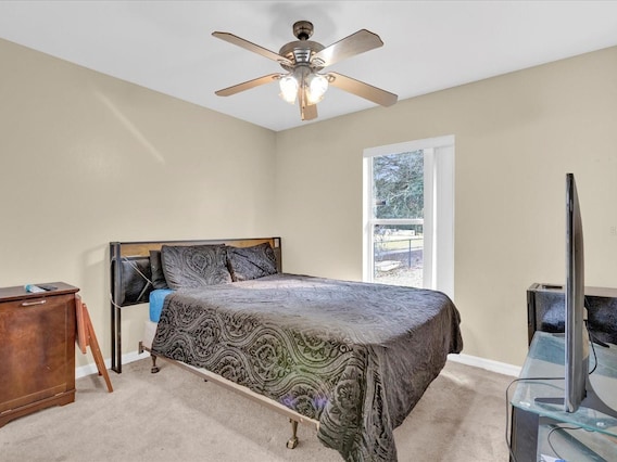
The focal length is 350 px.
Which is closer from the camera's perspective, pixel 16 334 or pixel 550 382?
pixel 550 382

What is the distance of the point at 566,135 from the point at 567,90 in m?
0.34

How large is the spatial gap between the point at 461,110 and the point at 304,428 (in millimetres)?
2879

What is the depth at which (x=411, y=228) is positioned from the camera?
3.58m

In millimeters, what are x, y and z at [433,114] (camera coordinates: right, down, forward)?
(1184, -1104, 3289)

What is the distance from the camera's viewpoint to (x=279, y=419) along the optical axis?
2.15 meters

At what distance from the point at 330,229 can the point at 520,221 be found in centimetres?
191

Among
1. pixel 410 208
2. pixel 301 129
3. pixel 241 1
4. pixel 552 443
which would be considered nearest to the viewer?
pixel 552 443

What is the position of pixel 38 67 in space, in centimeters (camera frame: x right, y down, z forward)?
(-199, -121, 253)

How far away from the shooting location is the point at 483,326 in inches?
119

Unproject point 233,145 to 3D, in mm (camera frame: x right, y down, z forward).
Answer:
(-880, -992, 4016)

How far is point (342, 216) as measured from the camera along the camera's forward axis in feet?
13.0

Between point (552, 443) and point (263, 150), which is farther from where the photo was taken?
point (263, 150)

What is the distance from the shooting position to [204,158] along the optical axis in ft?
12.2

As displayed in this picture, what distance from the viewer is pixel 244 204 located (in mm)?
4154

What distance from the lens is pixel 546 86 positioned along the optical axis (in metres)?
2.72

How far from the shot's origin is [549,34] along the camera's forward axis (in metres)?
2.31

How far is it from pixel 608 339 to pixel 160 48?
3516 millimetres

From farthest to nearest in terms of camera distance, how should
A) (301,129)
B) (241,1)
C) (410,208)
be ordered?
(301,129), (410,208), (241,1)

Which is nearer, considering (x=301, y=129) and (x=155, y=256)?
(x=155, y=256)

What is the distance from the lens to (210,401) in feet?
7.76

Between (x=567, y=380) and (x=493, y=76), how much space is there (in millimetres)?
2639

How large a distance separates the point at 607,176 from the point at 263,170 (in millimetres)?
3353
